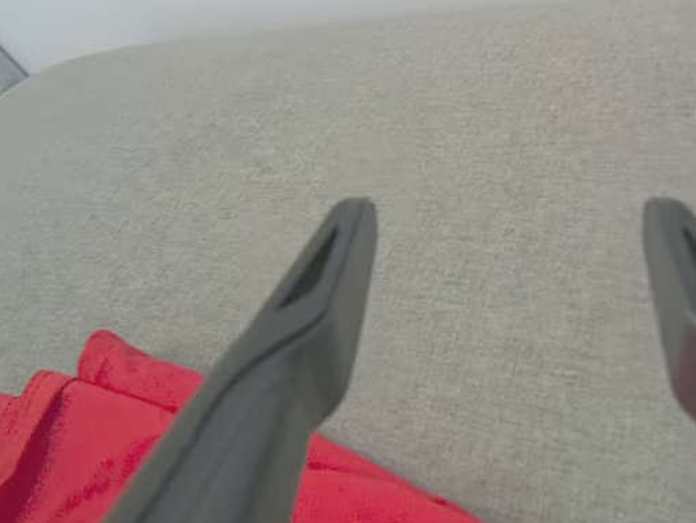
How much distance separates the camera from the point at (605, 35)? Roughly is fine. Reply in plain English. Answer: In camera coordinates, the point at (605, 35) has a depth of 36 cm.
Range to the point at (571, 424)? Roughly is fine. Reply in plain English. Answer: From the lens, the point at (571, 424) is about 23 cm away.
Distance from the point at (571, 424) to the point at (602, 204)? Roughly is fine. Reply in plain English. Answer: The Euclidean distance from the point at (602, 204) to the point at (571, 424) measures 10 cm.
